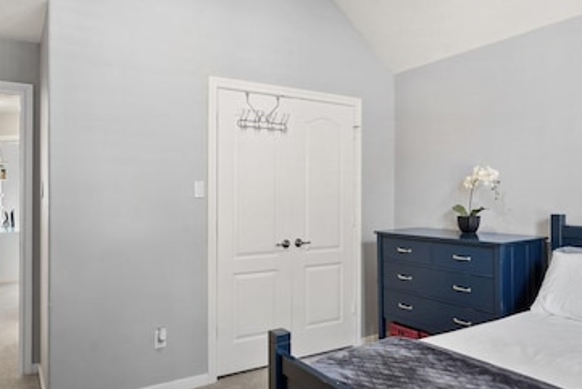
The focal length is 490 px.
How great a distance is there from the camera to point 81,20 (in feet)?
9.86

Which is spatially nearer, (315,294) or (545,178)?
(545,178)

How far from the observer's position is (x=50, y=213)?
2911 millimetres

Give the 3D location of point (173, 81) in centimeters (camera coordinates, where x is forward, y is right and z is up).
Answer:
(329, -77, 74)

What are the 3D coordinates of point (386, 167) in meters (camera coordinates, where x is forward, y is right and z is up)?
(4.34, 0.86, 0.24)

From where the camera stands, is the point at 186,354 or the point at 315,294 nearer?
the point at 186,354

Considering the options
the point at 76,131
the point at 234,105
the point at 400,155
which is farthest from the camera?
the point at 400,155

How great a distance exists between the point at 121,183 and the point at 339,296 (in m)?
1.95

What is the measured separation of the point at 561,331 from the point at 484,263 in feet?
2.54

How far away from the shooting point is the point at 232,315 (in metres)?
3.55

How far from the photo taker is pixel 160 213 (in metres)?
3.25

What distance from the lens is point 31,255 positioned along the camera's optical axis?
3704mm

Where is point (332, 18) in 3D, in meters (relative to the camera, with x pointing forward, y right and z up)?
(4.00, 0.35, 1.44)

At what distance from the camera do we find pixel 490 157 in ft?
11.6

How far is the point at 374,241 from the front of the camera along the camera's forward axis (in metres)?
4.28

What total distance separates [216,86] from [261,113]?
15.5 inches

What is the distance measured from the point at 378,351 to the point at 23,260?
286cm

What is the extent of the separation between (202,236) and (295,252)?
793mm

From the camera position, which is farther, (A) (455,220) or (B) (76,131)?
(A) (455,220)

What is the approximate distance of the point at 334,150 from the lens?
13.2ft

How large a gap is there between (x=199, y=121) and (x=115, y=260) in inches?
41.1

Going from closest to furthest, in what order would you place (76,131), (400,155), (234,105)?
(76,131) → (234,105) → (400,155)

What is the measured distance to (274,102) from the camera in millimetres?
3703
